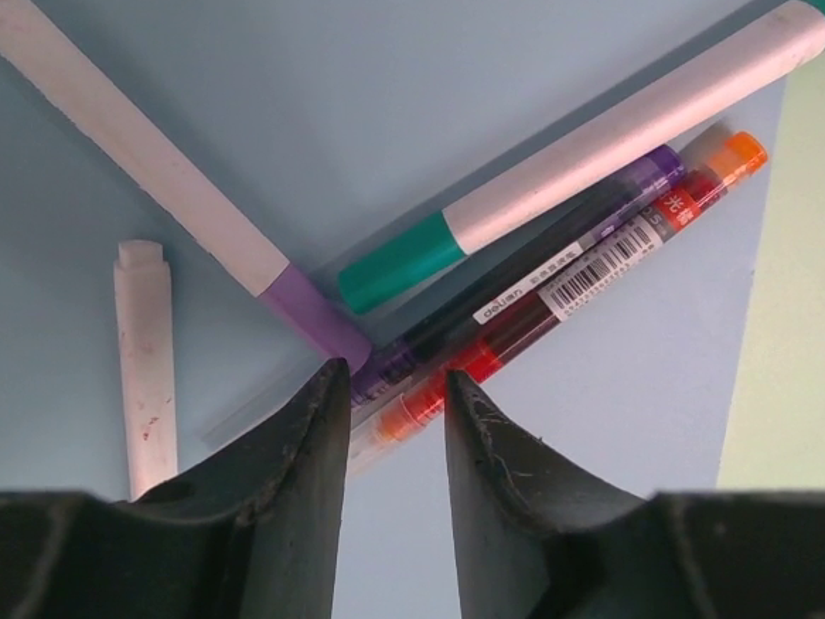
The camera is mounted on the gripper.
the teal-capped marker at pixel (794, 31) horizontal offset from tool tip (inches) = 3.3 right
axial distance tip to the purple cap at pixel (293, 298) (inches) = 0.6
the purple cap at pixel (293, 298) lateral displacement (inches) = 1.0 left
